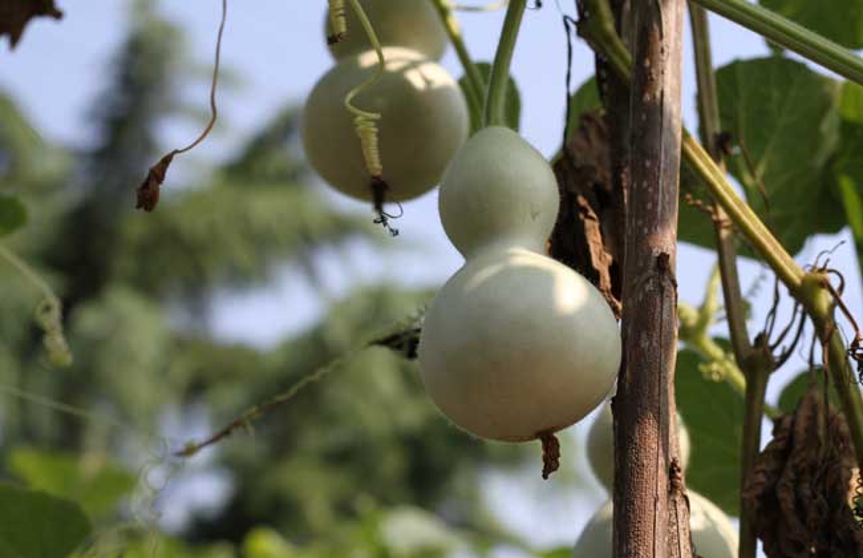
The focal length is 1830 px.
The green leaf at pixel (778, 148) has a depth from the camera of 111cm.
The width of the green leaf at pixel (778, 148) is 12cm.
In real life, the hanging gourd at pixel (513, 304) is about 13cm long.
Looking at the withered leaf at pixel (588, 210) and the hanging gourd at pixel (513, 304), the one further back is the withered leaf.
